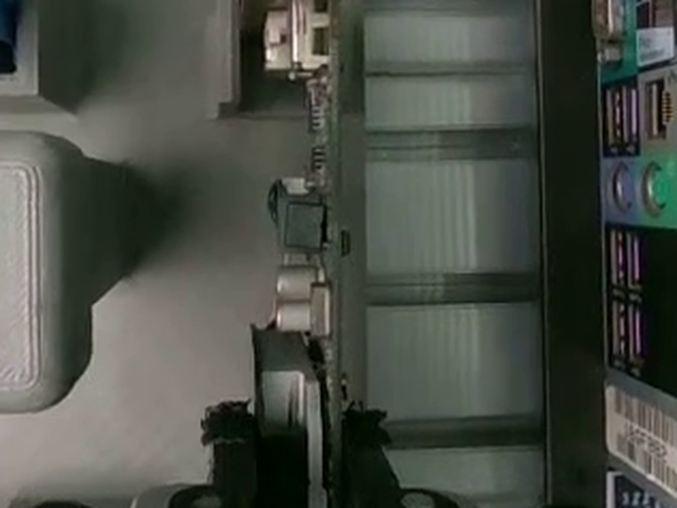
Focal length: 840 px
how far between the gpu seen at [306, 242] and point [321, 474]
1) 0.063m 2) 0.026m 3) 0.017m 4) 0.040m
4
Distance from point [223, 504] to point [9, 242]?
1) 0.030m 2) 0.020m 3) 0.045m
3
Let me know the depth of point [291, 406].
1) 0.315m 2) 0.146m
2
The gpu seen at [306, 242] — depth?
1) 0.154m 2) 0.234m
1
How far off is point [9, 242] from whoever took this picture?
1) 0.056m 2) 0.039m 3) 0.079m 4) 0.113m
3
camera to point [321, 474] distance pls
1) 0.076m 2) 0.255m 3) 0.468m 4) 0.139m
4
